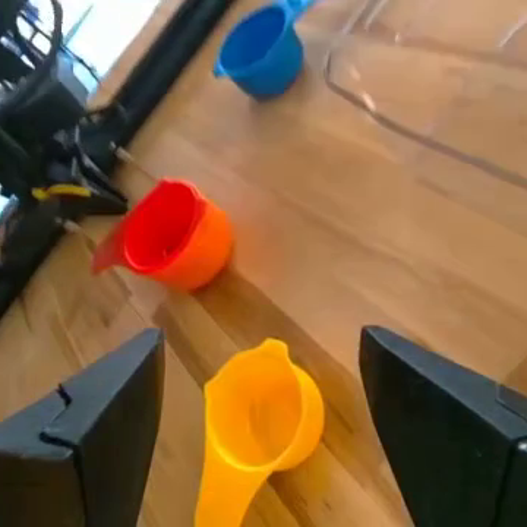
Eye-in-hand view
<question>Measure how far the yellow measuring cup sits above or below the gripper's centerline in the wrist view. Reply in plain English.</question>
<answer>On the wrist cam picture, the yellow measuring cup is away from where the fingers aim, vertically, by 14.5 cm down.</answer>
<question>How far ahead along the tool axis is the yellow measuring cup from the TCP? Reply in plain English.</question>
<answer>In the gripper's forward direction, the gap from the tips to the yellow measuring cup measures 17.3 cm.</answer>
